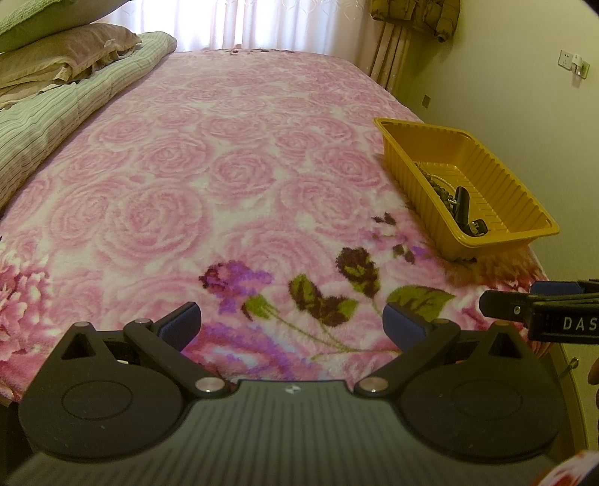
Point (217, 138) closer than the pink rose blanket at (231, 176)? no
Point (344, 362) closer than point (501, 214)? yes
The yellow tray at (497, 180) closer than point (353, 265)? no
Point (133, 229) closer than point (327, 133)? yes
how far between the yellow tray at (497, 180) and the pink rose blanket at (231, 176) Around 40.5cm, point to point.
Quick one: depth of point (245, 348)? Point (245, 348) sits about 19.1cm away.
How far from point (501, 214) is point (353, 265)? The distance is about 28.1cm.
